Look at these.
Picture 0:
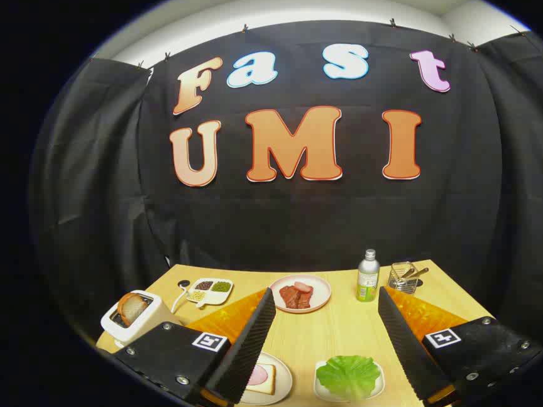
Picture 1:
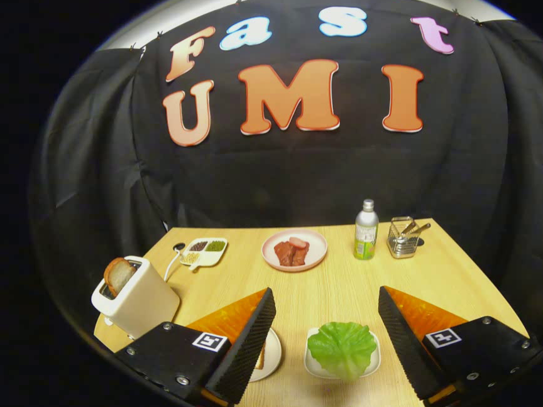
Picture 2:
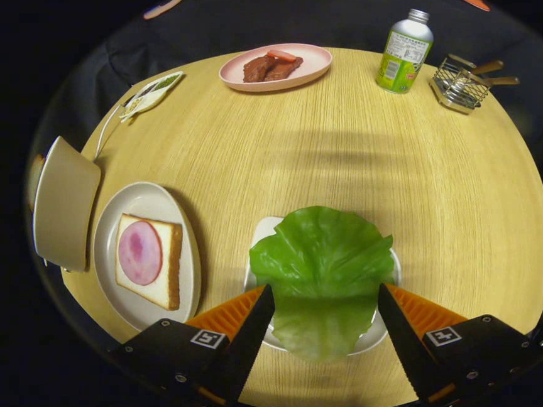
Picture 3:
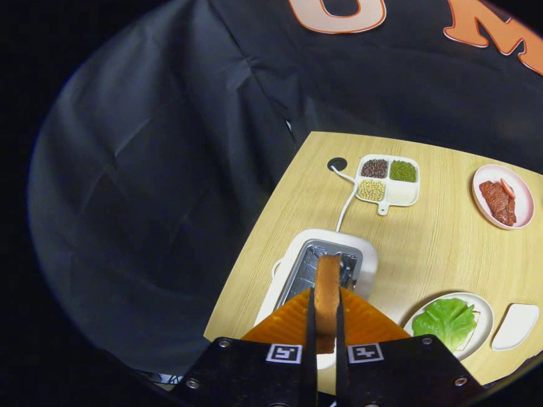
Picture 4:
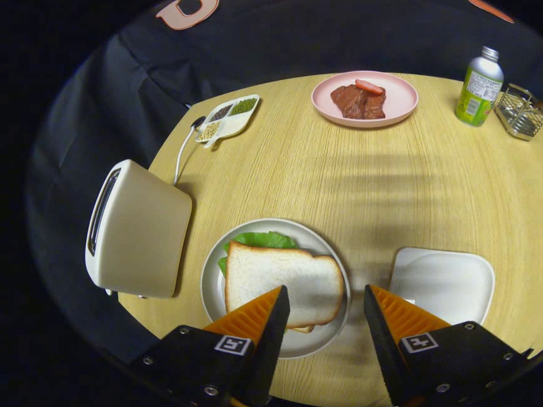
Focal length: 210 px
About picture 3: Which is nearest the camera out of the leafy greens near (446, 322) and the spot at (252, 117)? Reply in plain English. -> The closer one is the leafy greens near (446, 322).
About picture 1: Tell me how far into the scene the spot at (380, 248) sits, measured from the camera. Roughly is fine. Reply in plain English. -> 57 cm from the camera.
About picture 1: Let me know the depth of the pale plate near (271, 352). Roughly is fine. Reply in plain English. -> Roughly 31 cm.
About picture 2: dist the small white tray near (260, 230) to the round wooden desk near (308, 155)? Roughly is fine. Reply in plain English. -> Straight line: 11 cm.
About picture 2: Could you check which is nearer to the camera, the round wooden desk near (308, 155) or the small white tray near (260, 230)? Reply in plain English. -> That's the small white tray.
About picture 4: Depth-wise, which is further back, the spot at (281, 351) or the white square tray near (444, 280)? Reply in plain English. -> I think the spot at (281, 351).
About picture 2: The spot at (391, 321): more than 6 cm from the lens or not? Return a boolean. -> True
